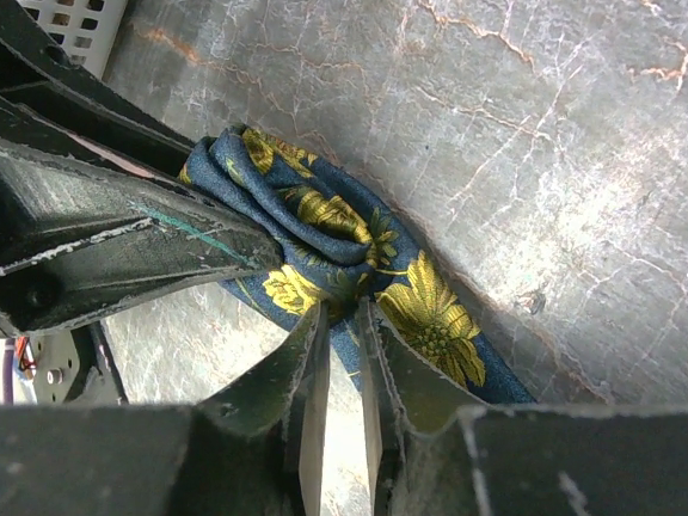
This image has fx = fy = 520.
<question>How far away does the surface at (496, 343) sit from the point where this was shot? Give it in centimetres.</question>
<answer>13.1 cm</answer>
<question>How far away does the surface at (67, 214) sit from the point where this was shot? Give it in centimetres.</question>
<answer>13.9 cm</answer>
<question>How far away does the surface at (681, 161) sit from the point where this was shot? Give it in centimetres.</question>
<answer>10.2 cm</answer>
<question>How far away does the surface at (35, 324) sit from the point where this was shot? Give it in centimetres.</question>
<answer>14.9 cm</answer>
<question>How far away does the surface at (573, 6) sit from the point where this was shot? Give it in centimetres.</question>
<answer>11.6 cm</answer>
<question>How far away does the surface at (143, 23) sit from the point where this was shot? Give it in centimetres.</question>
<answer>25.9 cm</answer>
